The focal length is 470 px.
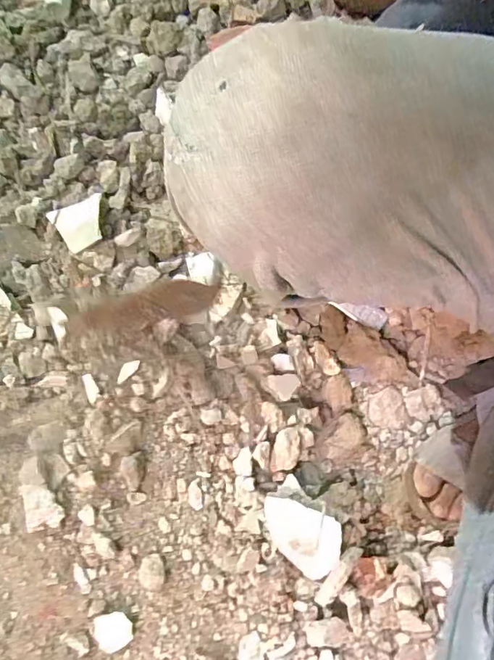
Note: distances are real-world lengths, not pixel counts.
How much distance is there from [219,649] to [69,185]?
0.544 meters

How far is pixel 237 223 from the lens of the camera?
192mm

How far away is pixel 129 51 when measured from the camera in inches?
26.28

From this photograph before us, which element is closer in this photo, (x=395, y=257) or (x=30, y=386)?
(x=395, y=257)

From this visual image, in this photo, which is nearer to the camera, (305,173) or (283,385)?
(305,173)

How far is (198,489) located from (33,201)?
399 millimetres

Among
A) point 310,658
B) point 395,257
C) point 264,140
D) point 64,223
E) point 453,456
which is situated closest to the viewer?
point 264,140

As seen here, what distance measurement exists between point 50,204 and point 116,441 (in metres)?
0.305

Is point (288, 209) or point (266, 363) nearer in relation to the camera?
point (288, 209)

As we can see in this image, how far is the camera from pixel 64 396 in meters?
0.512

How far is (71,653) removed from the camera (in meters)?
0.469

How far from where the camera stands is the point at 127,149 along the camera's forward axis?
60.4cm

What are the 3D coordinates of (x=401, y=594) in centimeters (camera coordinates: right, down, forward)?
(15.6, 26.6, 47.9)

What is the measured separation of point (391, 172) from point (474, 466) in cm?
34.7

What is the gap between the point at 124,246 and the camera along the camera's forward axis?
55.8 centimetres

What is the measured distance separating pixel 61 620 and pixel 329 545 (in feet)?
0.913

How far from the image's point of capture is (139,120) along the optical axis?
621 mm

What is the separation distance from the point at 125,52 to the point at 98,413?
1.665 feet

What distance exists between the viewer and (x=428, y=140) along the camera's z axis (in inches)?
7.69

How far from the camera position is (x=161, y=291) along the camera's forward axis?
1.393 ft

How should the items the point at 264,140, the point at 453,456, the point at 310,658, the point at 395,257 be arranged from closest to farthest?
the point at 264,140 → the point at 395,257 → the point at 310,658 → the point at 453,456

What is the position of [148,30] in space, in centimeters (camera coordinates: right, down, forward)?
(-13.6, -41.6, 66.0)

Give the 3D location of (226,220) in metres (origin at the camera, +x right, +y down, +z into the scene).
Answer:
(-0.008, -0.045, 0.195)
